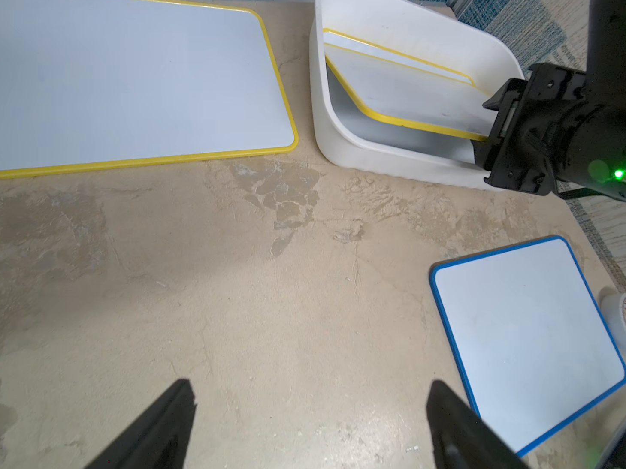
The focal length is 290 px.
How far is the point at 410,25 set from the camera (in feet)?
1.420

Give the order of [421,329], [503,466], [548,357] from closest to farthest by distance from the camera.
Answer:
1. [503,466]
2. [421,329]
3. [548,357]

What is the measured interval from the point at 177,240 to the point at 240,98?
6.89 inches

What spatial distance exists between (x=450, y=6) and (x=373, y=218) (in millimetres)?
588

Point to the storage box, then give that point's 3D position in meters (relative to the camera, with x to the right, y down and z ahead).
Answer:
[382,162], at (0.081, -0.079, 0.337)

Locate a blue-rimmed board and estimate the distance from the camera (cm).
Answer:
(525, 338), 37.7 cm

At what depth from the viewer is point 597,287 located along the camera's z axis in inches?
18.25

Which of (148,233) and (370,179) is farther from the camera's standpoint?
(370,179)

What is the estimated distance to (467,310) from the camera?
36.1cm

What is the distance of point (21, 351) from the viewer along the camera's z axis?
21.6 cm

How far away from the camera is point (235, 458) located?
238mm

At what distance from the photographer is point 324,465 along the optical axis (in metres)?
0.257

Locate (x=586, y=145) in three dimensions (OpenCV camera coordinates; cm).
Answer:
(19.9, -6.0, 20.8)

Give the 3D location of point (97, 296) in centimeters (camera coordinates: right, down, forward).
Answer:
(-17.9, 4.8, 24.2)

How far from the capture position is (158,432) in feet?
0.245

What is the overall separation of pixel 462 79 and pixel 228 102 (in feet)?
1.353

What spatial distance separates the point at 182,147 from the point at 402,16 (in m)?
0.363

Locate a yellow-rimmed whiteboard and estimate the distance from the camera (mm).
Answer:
(412,86), 446 mm

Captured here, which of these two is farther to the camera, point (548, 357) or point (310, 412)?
point (548, 357)

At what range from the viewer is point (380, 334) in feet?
1.025
